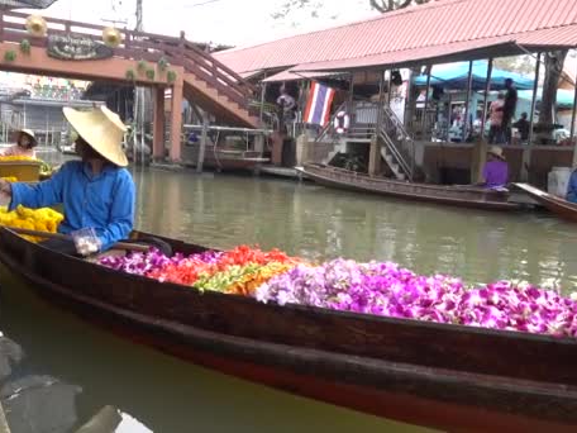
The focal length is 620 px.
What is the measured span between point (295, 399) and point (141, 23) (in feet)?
83.3

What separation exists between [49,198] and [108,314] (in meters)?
1.18

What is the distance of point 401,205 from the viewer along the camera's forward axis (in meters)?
14.8

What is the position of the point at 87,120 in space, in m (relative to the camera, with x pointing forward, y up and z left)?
(4.91, 0.74, 1.55)

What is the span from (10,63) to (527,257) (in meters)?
17.1

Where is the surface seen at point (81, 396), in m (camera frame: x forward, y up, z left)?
(4.08, -1.16, 1.33)

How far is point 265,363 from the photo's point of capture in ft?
12.5

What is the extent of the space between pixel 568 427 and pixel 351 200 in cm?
1275

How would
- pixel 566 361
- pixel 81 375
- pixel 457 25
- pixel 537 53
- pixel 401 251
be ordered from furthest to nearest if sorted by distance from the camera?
pixel 457 25, pixel 537 53, pixel 401 251, pixel 81 375, pixel 566 361

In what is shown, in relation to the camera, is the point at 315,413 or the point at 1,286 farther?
the point at 1,286

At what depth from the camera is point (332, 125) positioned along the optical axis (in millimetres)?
20785

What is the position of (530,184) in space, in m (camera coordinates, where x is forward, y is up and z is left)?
(15.66, 0.82, -6.17)

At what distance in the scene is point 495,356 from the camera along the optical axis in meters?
3.12

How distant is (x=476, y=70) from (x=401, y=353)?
64.8 feet

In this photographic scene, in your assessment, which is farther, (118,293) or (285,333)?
(118,293)

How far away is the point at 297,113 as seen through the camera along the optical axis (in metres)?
23.9

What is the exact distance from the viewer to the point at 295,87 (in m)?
25.1

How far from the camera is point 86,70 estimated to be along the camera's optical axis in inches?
825

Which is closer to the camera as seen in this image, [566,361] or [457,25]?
[566,361]

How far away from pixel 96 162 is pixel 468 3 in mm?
17418

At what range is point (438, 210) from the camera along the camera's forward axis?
14016 mm

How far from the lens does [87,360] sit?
183 inches

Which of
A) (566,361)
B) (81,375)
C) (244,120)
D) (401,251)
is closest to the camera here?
(566,361)
